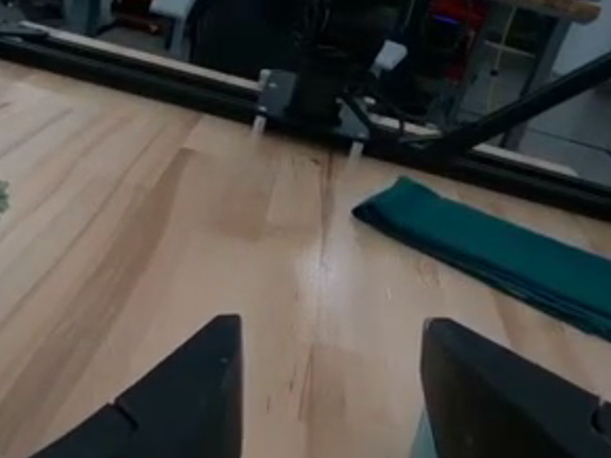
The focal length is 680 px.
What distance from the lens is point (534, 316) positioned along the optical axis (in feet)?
1.690

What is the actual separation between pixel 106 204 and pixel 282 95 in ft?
1.085

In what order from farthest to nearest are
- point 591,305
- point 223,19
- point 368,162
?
point 223,19, point 368,162, point 591,305

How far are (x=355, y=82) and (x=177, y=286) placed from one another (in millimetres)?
404

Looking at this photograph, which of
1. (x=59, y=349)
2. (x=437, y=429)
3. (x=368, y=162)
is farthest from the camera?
(x=368, y=162)

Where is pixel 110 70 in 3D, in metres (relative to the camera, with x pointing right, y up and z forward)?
(-0.217, 0.176, 0.745)

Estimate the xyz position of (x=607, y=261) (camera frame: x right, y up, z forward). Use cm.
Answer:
(27.0, -2.9, 62.2)

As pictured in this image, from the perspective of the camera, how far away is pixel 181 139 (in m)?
0.645

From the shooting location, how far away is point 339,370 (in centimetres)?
38.3

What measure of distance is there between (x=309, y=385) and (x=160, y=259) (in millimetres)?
136

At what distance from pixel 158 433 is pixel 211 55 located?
86.04 inches

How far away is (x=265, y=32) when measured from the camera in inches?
81.87

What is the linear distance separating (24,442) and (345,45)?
1.755ft

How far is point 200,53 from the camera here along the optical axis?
2181 mm

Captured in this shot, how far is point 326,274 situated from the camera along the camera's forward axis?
48.2cm

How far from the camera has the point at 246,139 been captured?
69.4cm

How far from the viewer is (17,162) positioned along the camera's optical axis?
504mm

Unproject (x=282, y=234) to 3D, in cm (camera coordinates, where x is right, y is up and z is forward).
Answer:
(-1.9, -0.4, 52.3)

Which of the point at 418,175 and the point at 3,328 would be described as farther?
the point at 418,175

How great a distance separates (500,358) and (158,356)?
0.927ft

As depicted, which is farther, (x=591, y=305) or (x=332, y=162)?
(x=332, y=162)

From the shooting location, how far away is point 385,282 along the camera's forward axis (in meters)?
0.497

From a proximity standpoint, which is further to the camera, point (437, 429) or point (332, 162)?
point (332, 162)
